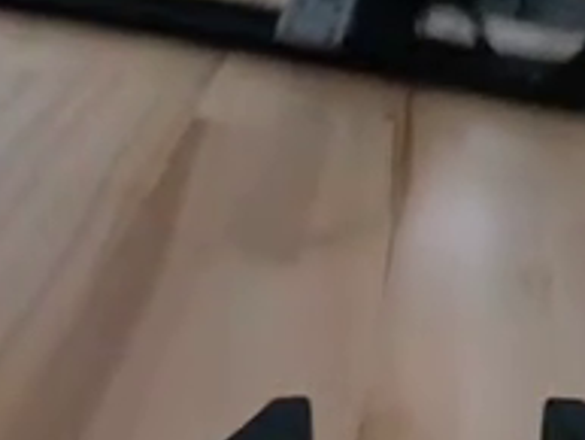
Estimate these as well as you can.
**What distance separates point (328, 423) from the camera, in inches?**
about 16.8 inches

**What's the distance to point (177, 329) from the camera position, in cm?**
about 47.0 centimeters

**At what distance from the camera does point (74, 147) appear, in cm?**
about 61.1 centimeters

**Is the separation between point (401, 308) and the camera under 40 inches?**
yes

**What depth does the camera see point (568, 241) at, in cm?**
about 58.0 centimeters

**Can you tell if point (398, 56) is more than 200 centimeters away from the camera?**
no

